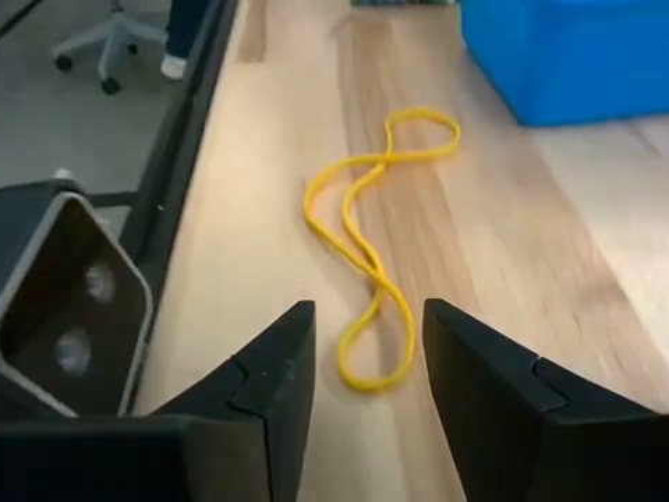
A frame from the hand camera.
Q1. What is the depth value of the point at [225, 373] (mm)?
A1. 70 millimetres.

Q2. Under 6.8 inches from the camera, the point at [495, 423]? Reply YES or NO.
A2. YES.

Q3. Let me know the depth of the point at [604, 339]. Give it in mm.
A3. 127 millimetres.

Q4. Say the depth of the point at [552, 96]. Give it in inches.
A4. 7.1 inches.

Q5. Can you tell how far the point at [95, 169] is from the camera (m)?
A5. 1.604 metres.

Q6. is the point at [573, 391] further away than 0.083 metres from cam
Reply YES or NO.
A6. NO.

